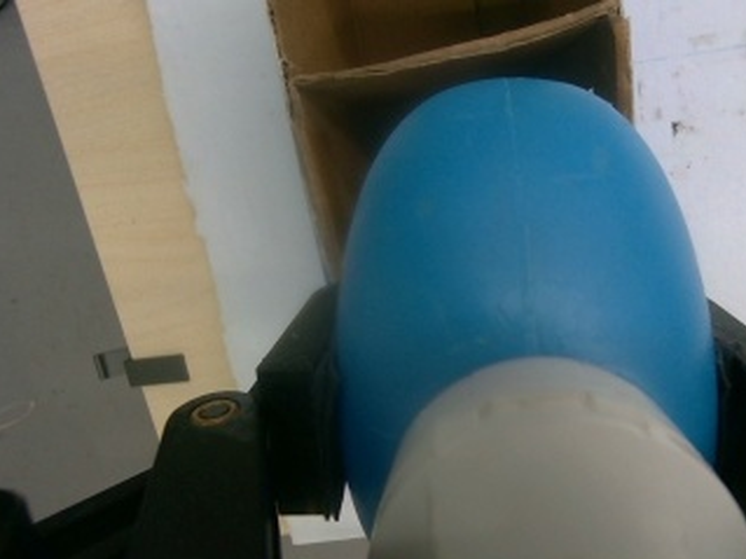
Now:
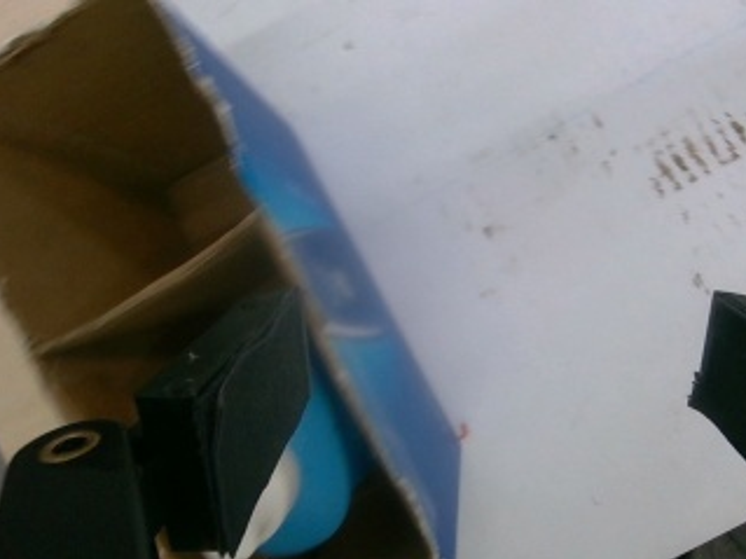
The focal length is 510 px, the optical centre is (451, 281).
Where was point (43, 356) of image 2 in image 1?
[303, 88]
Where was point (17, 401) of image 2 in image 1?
[106, 136]
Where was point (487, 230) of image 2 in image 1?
[675, 125]
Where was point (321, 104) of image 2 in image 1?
out of view
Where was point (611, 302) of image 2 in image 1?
out of view
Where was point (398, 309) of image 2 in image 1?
hidden
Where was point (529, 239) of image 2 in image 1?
[713, 151]
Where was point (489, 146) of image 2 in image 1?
[717, 32]
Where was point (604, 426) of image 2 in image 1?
hidden
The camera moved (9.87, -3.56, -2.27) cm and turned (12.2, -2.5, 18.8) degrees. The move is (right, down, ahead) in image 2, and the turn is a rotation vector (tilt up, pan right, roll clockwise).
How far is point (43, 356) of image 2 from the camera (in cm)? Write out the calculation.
Same point in image 1: (303, 88)
Lens distortion: small
Corrected for the turn = (303, 88) rotated by (-12.2, 2.5, -18.8) degrees = (299, 254)
Disparity in x = 299 − 43 = 256 px
Pixels from centre = 299 − 451 = -152 px
Depth = (focal length × move right − pixels from centre × move ahead) ÷ disparity = (510 × 9.87 − (-152) × (-2.27)) ÷ 256 = (5033.7 − 345.04) ÷ 256 = 4688.66 ÷ 256 = 18.3 cm
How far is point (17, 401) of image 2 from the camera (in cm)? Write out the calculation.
Same point in image 1: (106, 136)
Lens distortion: small
Corrected for the turn = (106, 136) rotated by (-12.2, 2.5, -18.8) degrees = (132, 358)
Disparity in x = 132 − 17 = 115 px
Pixels from centre = 132 − 451 = -319 px
Depth = (focal length × move right − pixels from centre × move ahead) ÷ disparity = (510 × 9.87 − (-319) × (-2.27)) ÷ 115 = (5033.7 − 724.13) ÷ 115 = 4309.57 ÷ 115 = 37.5 cm
